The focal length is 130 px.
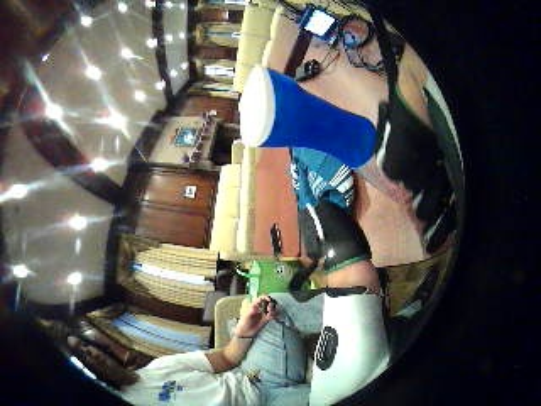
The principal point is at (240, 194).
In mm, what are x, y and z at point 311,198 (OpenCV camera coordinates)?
(193, 12, 326)

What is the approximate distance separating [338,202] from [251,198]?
1.299m

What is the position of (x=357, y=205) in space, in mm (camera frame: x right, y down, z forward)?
(234, 23, 204)

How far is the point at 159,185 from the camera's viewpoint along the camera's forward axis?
3198 millimetres

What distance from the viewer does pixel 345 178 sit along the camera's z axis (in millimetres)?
219

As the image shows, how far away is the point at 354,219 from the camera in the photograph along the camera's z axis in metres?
0.208

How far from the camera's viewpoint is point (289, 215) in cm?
47.5

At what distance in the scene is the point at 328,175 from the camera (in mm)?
257

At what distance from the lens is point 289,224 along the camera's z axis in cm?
46.3

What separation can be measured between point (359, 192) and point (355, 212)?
0.042 m

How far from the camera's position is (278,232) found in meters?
0.540

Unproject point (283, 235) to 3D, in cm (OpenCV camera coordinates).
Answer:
(17.0, 16.5, 49.0)

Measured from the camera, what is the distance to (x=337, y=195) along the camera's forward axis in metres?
0.253

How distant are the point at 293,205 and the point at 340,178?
0.823ft

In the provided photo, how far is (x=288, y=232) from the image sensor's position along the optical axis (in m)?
0.457
